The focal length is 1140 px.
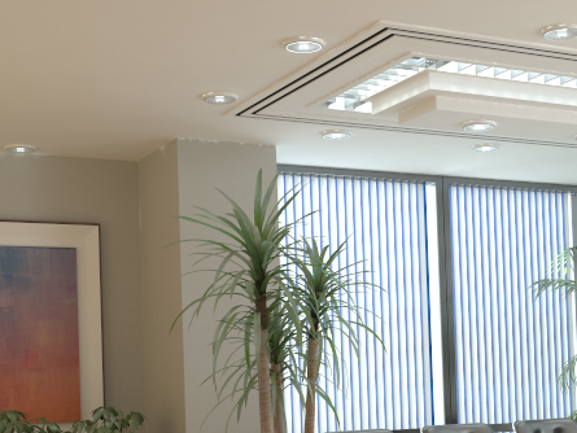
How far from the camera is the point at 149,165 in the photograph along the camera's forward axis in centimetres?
917

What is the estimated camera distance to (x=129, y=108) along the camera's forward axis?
25.4 feet

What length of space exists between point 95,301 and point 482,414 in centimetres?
368

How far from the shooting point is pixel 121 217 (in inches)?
367

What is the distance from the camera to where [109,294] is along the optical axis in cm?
918

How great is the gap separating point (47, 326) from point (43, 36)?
325cm

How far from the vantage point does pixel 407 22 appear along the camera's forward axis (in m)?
6.04

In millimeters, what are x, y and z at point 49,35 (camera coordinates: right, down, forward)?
(-1223, -920, 6201)

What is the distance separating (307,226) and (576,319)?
2.97 m

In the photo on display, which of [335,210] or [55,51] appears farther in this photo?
[335,210]

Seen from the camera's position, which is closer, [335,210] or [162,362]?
[162,362]

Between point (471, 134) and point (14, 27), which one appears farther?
point (471, 134)

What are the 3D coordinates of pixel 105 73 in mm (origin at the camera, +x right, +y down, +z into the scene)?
(-1052, -817, 6908)

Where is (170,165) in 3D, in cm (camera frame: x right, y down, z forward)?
(-87, -37, 873)

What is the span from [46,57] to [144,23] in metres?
0.83

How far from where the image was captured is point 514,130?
7725 millimetres

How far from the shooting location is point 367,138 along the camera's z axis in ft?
28.7

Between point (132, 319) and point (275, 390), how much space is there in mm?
4912

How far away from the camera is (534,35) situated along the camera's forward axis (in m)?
6.28

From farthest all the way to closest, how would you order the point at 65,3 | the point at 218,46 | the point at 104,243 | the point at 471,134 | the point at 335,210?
1. the point at 335,210
2. the point at 104,243
3. the point at 471,134
4. the point at 218,46
5. the point at 65,3

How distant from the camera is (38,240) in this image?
29.5 feet

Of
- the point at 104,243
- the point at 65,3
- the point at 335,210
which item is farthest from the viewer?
the point at 335,210

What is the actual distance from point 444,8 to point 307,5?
0.68 metres
